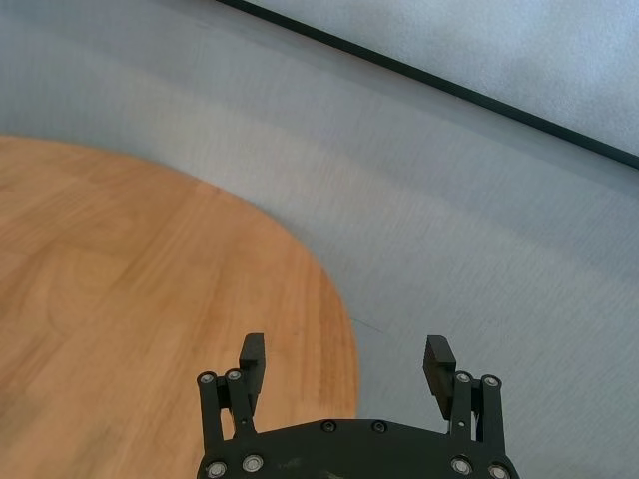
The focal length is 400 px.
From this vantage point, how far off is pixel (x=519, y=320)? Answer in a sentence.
Pixel (x=519, y=320) sits 0.553 meters from the camera.

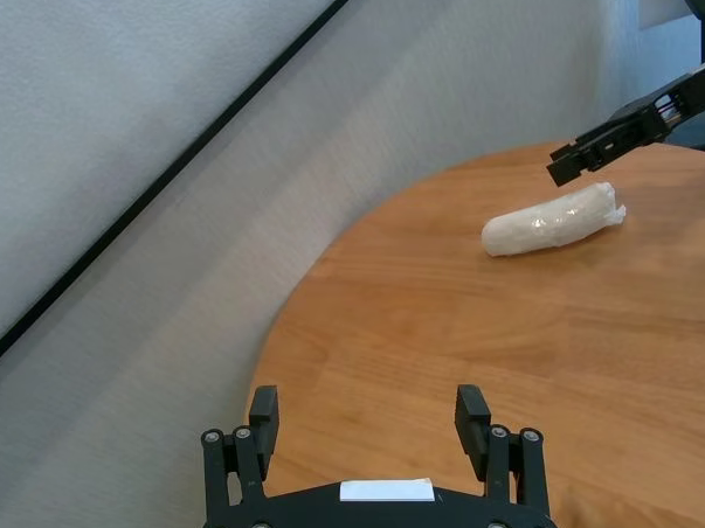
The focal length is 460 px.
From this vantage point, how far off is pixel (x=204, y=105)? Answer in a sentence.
Pixel (x=204, y=105) sits 0.477 meters from the camera.

